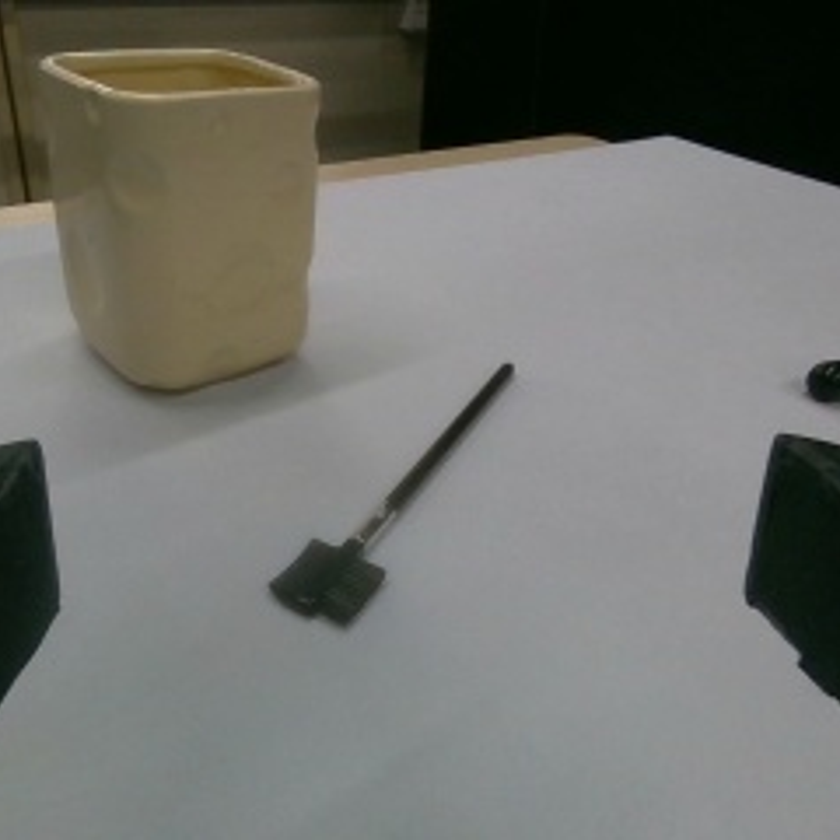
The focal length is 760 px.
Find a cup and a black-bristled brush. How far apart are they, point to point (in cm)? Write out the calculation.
Cup: at (183, 159), depth ~ 23.9 cm
Black-bristled brush: at (327, 586), depth ~ 21.4 cm
Gap across the image ~ 13.7 cm
Depth gap = 23.9 - 21.4 = 2.5 cm
Straight-line distance = sqrt(gap across the image**2 + depth gap**2) = sqrt(13.7**2 + 2.5**2) = 13.9 cm
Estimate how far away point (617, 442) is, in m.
0.285
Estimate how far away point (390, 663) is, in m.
0.196
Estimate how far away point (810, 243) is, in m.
0.481
